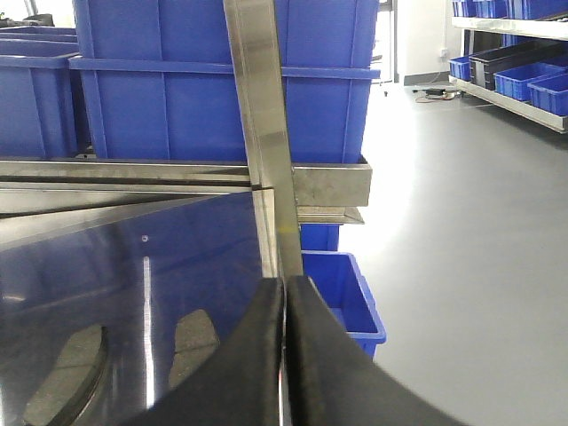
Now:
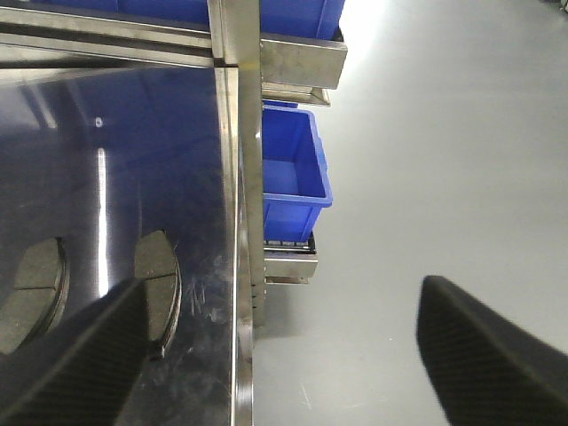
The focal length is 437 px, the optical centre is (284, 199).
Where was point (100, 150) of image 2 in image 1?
[146, 258]
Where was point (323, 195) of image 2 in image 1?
[375, 330]
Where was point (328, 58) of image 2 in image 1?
[356, 177]
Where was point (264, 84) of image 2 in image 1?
[299, 207]
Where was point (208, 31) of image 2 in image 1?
[246, 166]
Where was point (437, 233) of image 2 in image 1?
[515, 381]
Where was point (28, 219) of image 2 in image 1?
[76, 315]
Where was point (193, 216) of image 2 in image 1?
[234, 298]
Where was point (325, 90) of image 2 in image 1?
[356, 209]
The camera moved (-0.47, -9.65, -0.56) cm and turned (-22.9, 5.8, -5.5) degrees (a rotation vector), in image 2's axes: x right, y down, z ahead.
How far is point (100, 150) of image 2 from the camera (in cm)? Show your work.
Same point in image 1: (146, 258)
Lens distortion: small
Without the rotation = (146, 258) rotated by (22.9, -5.8, 5.5) degrees = (93, 62)
Disparity in y = 62 − 150 = -88 px
Pixels from centre = 62 − 199 = -137 px
Depth = (focal length × move down − pixels from centre × move ahead) ÷ disparity = (437 × (-9.65) − (-137) × (-0.56)) ÷ (-88) = (-4217.05 − 76.72) ÷ (-88) = -4293.77 ÷ (-88) = 48.8 cm
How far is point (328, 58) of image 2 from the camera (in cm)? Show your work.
Same point in image 1: (356, 177)
Lens distortion: small
Without the rotation = (356, 177) rotated by (22.9, -5.8, 5.5) degrees = (327, -5)
Disparity in y = -5 − 58 = -63 px
Pixels from centre = -5 − 199 = -204 px
Depth = (focal length × move down − pixels from centre × move ahead) ÷ disparity = (437 × (-9.65) − (-204) × (-0.56)) ÷ (-63) = (-4217.05 − 114.24) ÷ (-63) = -4331.29 ÷ (-63) = 68.8 cm
